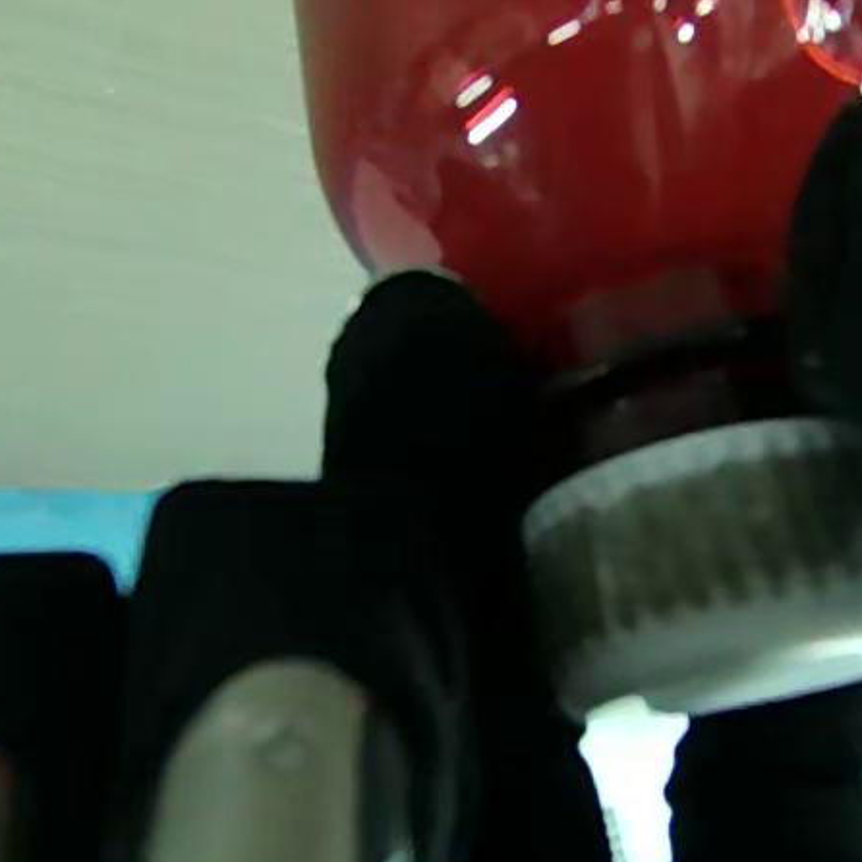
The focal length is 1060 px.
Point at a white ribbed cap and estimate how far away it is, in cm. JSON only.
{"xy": [727, 569], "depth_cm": 8.4}
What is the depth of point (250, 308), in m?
0.323
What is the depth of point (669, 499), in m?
0.087
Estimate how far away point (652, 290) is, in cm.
9.6
